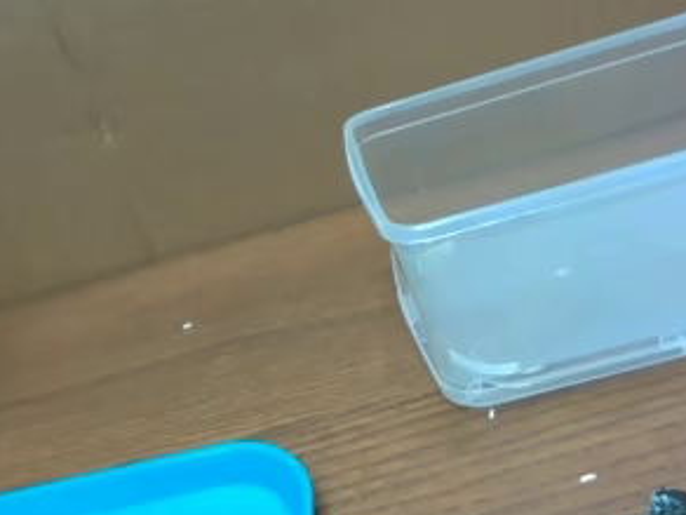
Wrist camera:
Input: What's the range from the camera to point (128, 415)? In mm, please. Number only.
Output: 459
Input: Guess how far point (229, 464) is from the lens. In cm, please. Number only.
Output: 37.7
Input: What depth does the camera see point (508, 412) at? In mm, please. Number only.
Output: 379
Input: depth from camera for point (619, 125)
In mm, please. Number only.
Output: 508
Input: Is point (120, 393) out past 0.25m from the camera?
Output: yes
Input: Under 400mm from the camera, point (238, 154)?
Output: no
